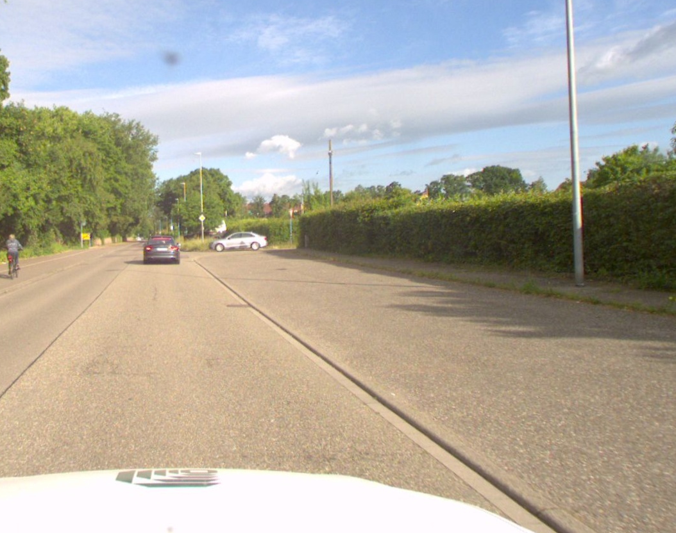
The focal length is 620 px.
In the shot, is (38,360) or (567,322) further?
(567,322)

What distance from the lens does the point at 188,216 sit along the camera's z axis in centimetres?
6972

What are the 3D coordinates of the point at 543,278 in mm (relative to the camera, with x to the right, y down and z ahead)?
(4217, 239, 15680)

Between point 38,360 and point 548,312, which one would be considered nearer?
point 38,360

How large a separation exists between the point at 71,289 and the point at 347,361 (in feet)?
42.8

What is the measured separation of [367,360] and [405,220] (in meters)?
17.0

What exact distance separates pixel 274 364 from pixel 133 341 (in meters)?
2.53

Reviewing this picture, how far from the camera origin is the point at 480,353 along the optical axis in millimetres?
8245

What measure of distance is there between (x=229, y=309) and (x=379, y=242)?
1433 cm

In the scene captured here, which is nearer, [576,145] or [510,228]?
[576,145]

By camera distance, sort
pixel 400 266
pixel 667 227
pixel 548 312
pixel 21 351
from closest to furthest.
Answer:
1. pixel 21 351
2. pixel 548 312
3. pixel 667 227
4. pixel 400 266

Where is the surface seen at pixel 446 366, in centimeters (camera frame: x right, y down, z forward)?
(106, 107, 750)

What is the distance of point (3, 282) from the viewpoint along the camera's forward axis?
20395 millimetres

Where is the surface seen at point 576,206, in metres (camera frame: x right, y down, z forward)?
(4.81, -1.33, 15.42)

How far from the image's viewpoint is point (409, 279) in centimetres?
1821

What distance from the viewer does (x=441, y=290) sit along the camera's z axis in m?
15.4

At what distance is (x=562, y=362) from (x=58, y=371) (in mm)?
5482

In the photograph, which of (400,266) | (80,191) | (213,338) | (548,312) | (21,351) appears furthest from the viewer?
(80,191)

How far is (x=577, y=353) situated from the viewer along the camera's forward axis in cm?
823

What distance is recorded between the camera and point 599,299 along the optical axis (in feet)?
40.3

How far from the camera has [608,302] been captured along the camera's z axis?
1193 cm

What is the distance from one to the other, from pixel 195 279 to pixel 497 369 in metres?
15.2

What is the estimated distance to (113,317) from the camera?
36.9 ft
